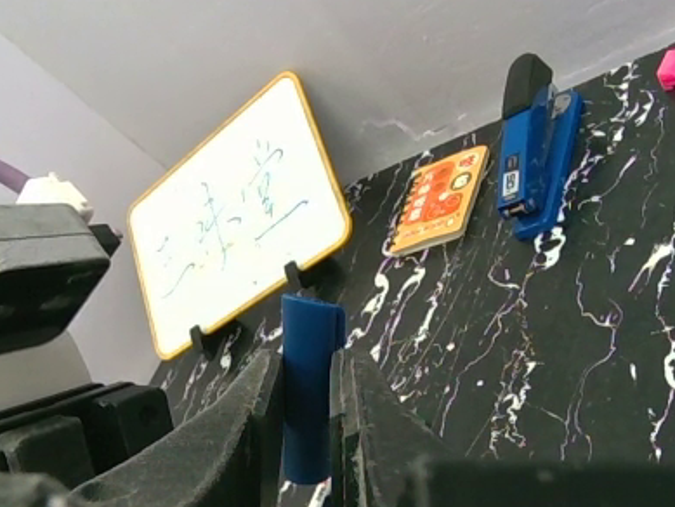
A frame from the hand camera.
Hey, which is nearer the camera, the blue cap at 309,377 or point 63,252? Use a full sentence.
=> Between the blue cap at 309,377 and point 63,252, the lens is nearest to the blue cap at 309,377.
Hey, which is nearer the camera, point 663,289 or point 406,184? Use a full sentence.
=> Between point 663,289 and point 406,184, the lens is nearest to point 663,289.
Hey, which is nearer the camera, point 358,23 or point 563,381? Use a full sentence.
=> Between point 358,23 and point 563,381, the lens is nearest to point 563,381.
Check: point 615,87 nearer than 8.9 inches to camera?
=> No
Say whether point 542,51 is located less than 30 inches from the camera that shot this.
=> Yes
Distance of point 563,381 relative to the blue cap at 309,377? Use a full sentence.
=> In the real scene, the blue cap at 309,377 and point 563,381 are separated by 10.8 inches, point to point.
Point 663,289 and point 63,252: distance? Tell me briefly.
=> Straight-line distance, point 663,289 to point 63,252: 12.4 inches.
